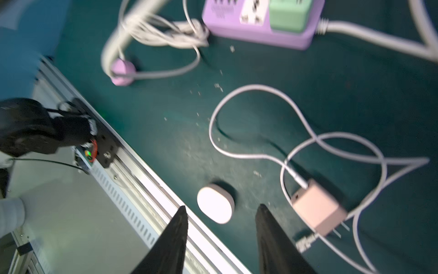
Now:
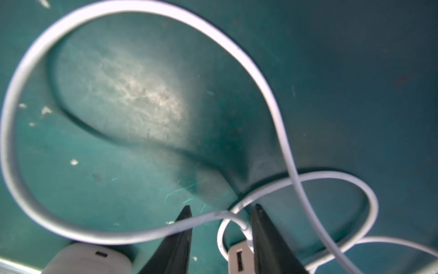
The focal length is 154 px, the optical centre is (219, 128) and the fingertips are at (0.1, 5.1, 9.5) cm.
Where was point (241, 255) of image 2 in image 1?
[297, 196]
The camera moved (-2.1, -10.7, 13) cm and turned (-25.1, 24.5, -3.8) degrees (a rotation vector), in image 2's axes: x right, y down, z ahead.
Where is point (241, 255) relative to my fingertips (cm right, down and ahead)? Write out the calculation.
Same point in image 1: (297, 196)
Lens distortion: small
Corrected for the turn = (297, 196) rotated by (25.1, -24.5, 3.8) degrees = (220, 123)
Shift in y = 123 - 255 = -132 px
Pixels from centre = 123 - 128 = -5 px
Depth = (focal length * move down - pixels from centre * move ahead) / shift = (154 * (-10.7) - (-5) * 13) / (-132) = (-1647.8 - (-65)) / (-132) = -1582.8 / (-132) = 12.0 cm
Right of the camera ≈ 1.7 cm
Down from the camera ≈ 9.3 cm
From the fingertips = (right, down, depth) - fingertips = (1.7, 9.3, 12.0) - (0.1, 5.1, 9.5) = (1.6, 4.2, 2.5) cm
Between the fingers? no
